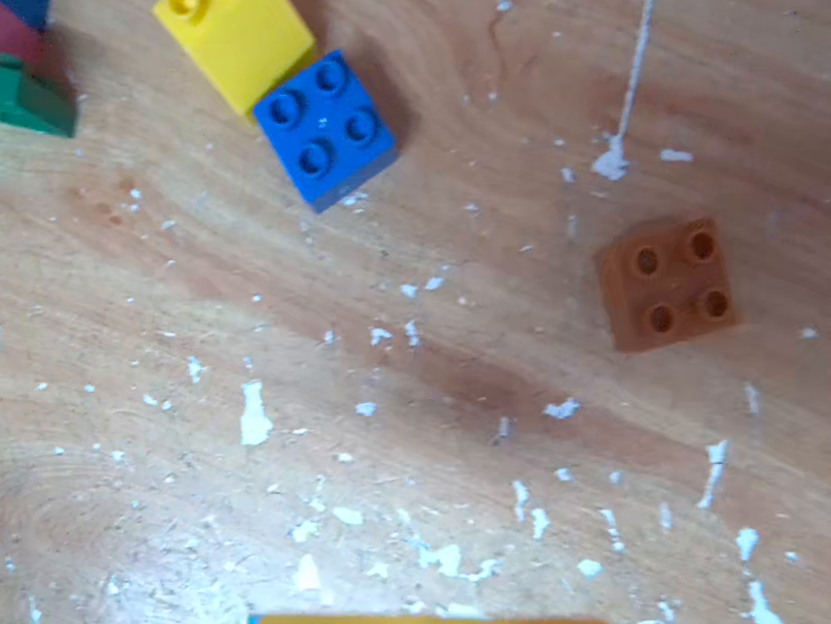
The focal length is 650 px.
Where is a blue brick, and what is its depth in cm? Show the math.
Pixel: (323, 123)
Opposite edges: (281, 160), (373, 102)
Span in pixels = sqrt((373 - 281)^2 + (160 - 102)^2) = 109 px
True span: about 3.2 cm
Distance from the camera = focal length * true span / span in pixels = 650 * 3.2 / 109 = 19.1 cm
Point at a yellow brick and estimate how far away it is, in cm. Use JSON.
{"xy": [226, 11], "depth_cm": 18.6}
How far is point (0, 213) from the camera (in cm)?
21.8
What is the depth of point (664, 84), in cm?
20.9
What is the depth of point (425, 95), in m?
0.212
